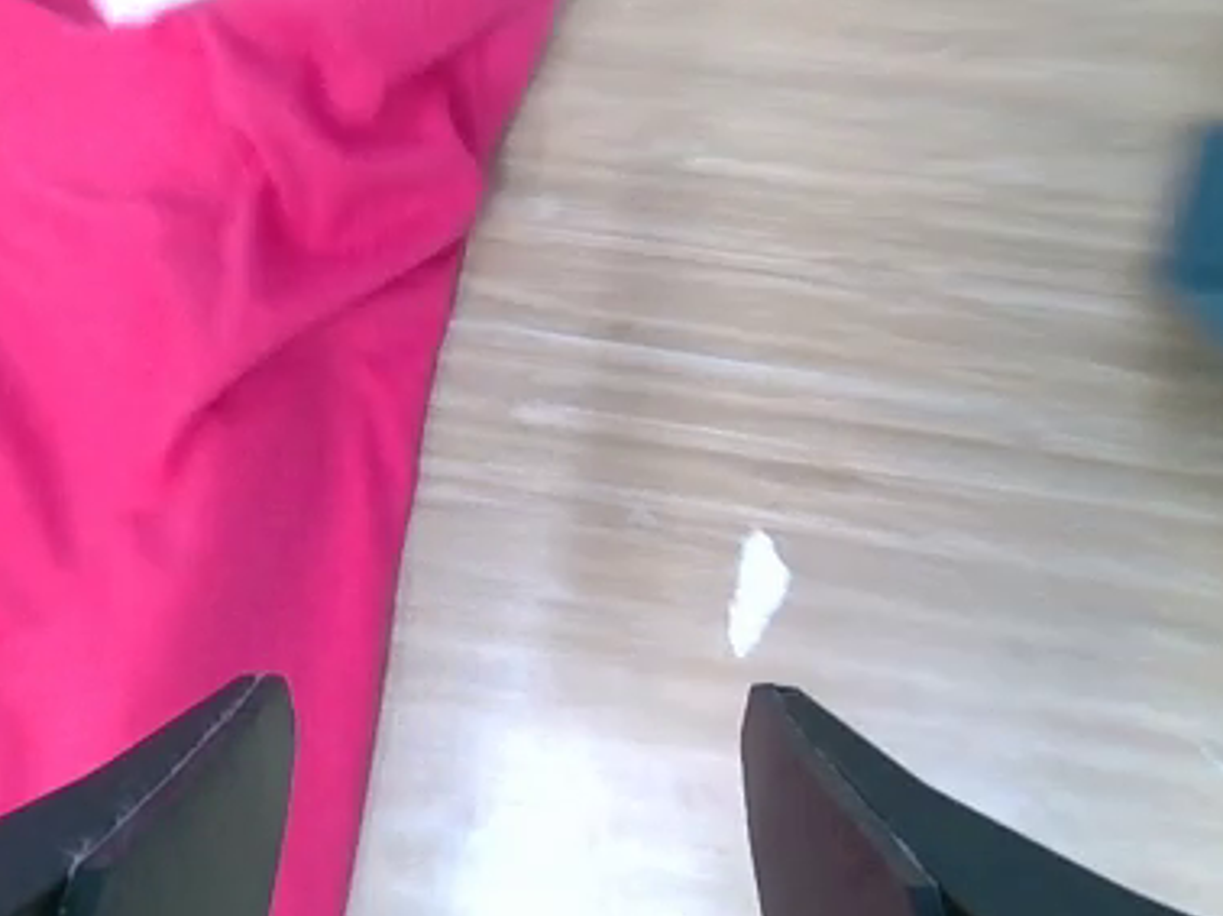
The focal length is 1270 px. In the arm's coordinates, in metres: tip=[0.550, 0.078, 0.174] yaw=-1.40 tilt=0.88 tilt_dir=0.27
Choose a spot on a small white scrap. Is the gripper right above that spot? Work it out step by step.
Small white scrap: pixel (755, 597)
Where the gripper would land: (601, 624)
Gap right in the picture ≈ 0.038 m
Gap up in the picture ≈ 0.008 m
Picture right, in the arm's axes = (cos(yaw), sin(yaw)) = (cos(-1.40), sin(-1.40)) = (0.170, -0.985)
Picture up, in the arm's axes = (-sin(yaw), cos(yaw)) = (0.985, 0.170)
Move = gap right · picture right + gap up · picture up = 0.038 · (0.170, -0.985) + 0.008 · (0.985, 0.170) = (0.014, -0.036) m
Target = tip + move = (0.550, 0.078) + (0.014, -0.036) = (0.564, 0.042) m
Length of the move = √(0.014² + (-0.036)²) = 0.039 m
Lined up (within 0.02 m)? 0.039 ≥ 0.02, so no
